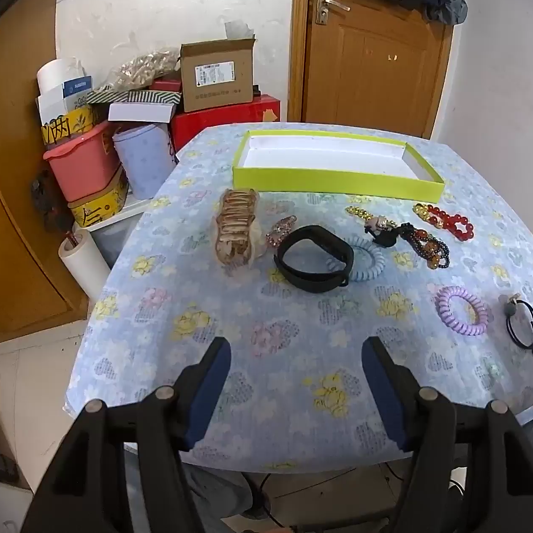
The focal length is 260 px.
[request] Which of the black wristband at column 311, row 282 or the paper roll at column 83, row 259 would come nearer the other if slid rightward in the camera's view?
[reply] the paper roll
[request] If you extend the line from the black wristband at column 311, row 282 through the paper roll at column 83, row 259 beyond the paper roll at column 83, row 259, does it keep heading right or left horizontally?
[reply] left
